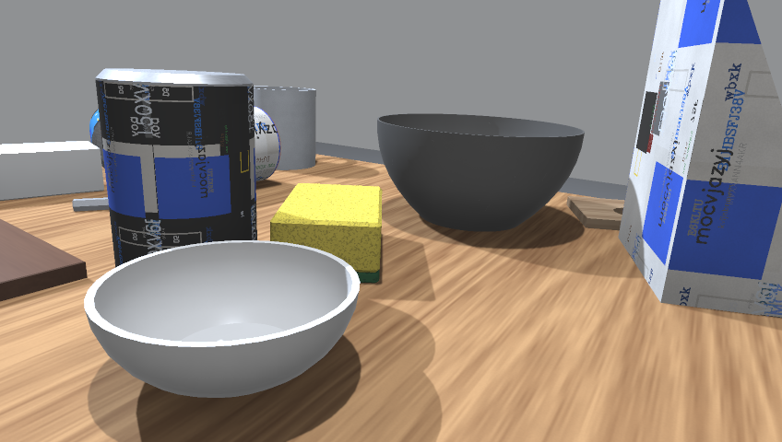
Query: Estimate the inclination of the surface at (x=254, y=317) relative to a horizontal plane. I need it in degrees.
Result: 35
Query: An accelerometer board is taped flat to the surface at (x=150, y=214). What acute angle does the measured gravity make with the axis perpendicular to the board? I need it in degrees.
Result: 90
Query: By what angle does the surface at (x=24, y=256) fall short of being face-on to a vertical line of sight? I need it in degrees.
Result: 0
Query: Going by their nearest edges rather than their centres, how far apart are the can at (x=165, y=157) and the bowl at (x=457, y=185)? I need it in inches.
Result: 4.5
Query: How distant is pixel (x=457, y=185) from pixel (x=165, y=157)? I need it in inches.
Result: 7.6
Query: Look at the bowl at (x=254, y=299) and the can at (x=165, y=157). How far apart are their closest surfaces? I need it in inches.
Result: 0.6
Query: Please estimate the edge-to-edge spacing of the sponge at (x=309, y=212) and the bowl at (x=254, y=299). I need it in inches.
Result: 1.4
